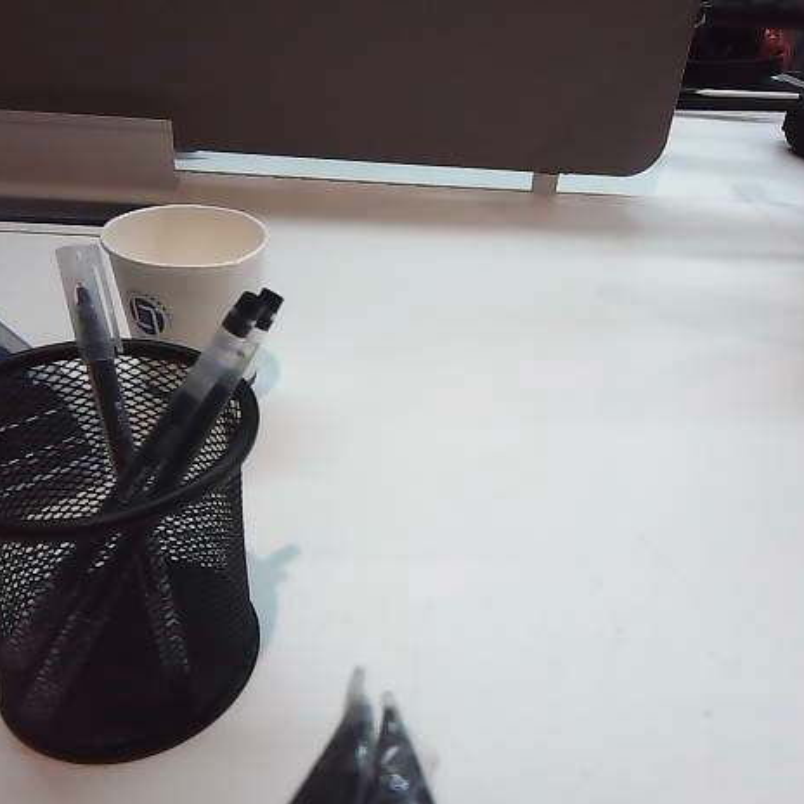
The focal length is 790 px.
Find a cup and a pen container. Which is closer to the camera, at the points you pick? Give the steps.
Cup: at (196, 241), depth ≈ 38.9 cm
Pen container: at (118, 628), depth ≈ 21.0 cm
Compare the depths: 21.0 < 38.9
Closer: pen container
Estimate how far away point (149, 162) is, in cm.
63.8
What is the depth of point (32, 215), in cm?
58.0
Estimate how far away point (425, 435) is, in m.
0.391
